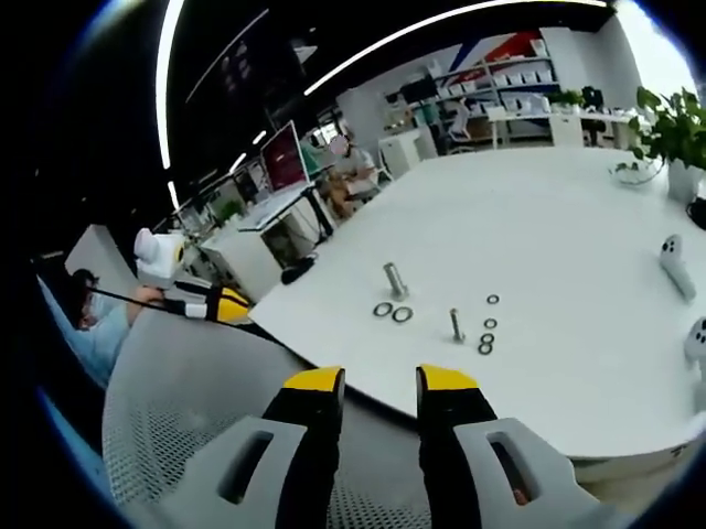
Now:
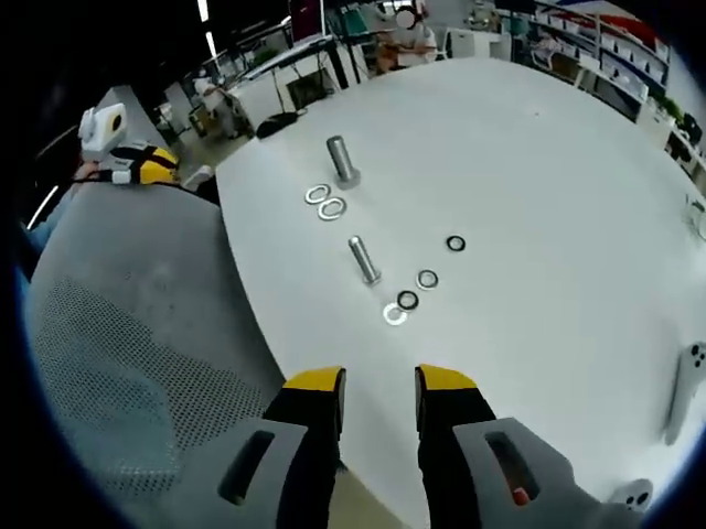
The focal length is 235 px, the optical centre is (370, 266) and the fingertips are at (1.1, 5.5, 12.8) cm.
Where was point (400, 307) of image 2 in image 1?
[483, 353]
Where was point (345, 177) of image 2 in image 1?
[400, 292]
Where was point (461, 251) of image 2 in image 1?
[498, 303]
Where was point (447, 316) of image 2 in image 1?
[515, 352]
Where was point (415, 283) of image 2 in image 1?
[485, 330]
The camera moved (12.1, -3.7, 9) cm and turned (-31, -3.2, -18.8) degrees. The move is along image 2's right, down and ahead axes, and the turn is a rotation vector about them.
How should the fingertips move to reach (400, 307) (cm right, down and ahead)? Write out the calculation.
Same point in image 1: (483, 353)
Lens distortion: too large to triangulate
Depth by eye ~ 19.1 cm
Right of the camera = (x - centre x) * depth / focal length = (400 - 370) * 19.1 / 235 = 2.4 cm
Down from the camera = (y - centre y) * depth / focal length = (307 - 266) * 19.1 / 235 = 3.3 cm
From the fingertips = (right, down, depth) - fingertips = (2.4, 3.3, 19.1) - (1.1, 5.5, 12.8) = (1.3, -2.2, 6.3) cm
Between the fingers? no
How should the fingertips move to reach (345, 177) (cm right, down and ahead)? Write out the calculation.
Same point in image 1: (400, 292)
Lens distortion: small
Without the rotation = (400, 292) rotated by (31, 3.2, 18.8) degrees = (428, 172)
Parallax in x = 428 - 345 = 83 px
Pixels from centre = 428 - 370 = 58 px
Depth = (focal length * move right - pixels from centre * move ahead) / parallax = (235 * 12.1 - 58 * 9) / 83 = (2843.5 - 522) / 83 = 2321.5 / 83 = 28.0 cm
Right of the camera ~ -3.1 cm
Down from the camera ~ -11.1 cm
From the fingertips = (right, down, depth) - fingertips = (-3.1, -11.1, 28.0) - (1.1, 5.5, 12.8) = (-4.2, -16.6, 15.2) cm
Between the fingers? no
